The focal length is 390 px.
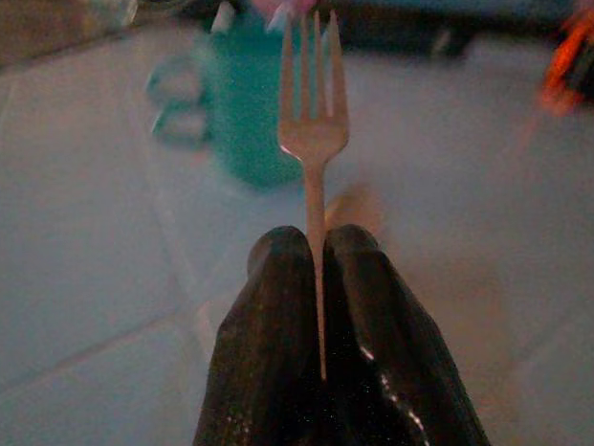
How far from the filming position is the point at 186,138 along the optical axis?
0.284 m

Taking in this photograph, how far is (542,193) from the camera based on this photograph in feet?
0.803

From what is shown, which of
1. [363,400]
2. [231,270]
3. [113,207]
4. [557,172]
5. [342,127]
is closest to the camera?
[363,400]

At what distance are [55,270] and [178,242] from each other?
5.7cm

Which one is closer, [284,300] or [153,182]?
[284,300]

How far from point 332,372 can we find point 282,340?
0.65 inches

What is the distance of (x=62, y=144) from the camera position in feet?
0.909

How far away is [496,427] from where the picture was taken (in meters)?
0.132

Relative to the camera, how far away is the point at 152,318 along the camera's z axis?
163mm

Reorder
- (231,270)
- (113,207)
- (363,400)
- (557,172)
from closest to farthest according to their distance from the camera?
1. (363,400)
2. (231,270)
3. (113,207)
4. (557,172)

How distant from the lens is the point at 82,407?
0.134 meters

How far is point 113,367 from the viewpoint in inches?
5.72

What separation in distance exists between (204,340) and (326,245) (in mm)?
89

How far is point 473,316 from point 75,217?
207 mm

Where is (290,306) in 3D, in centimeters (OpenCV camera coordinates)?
(-0.1, 1.4, 6.5)

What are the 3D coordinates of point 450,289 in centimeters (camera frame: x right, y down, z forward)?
(7.0, 3.0, 17.8)

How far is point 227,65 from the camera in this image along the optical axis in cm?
19.9

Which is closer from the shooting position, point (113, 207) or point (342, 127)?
point (342, 127)

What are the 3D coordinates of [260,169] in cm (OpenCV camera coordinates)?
(-2.2, -3.2, 23.1)

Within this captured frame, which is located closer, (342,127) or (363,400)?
(363,400)

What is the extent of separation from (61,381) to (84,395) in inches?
0.47

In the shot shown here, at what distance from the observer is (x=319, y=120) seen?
0.126 metres

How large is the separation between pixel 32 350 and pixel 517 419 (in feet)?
0.588
